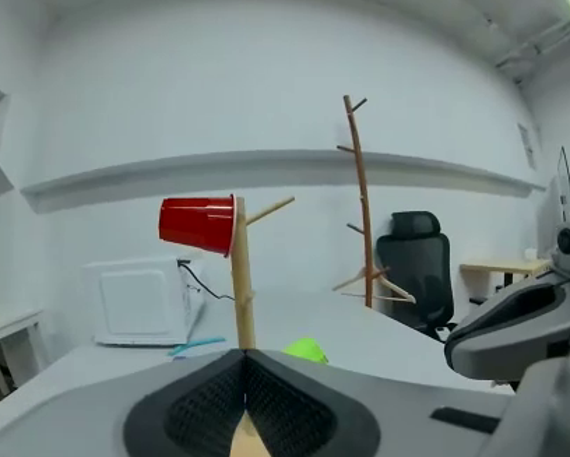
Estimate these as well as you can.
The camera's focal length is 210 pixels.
**Now find how far the spot at 125,234 is from the spot at 370,295. Use metres. Answer in JSON.**
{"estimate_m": 1.330}

**What is the distance between the camera and the spot at 315,183? Use metres. Answer in JSON.**
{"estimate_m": 1.237}

**In three-dimensional space, how far apart are the spot at 88,118 and the spot at 168,95? Use metres. Answer in JSON.**
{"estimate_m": 0.490}

